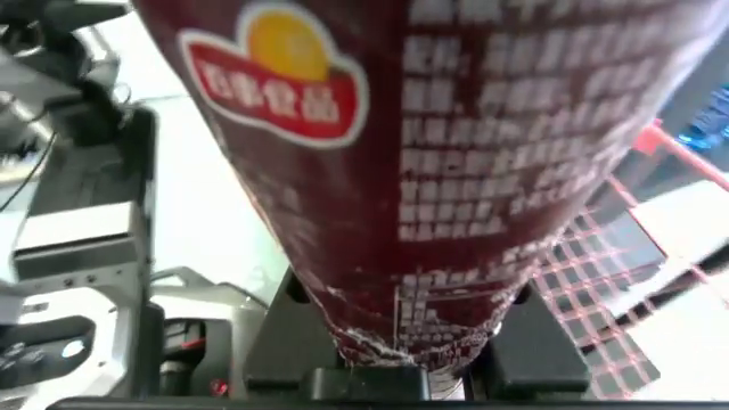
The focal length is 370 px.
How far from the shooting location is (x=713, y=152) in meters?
0.44

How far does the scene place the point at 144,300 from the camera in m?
0.43

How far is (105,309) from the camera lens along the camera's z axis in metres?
0.40

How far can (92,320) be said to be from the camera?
0.40 m

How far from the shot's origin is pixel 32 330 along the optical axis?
38.8cm
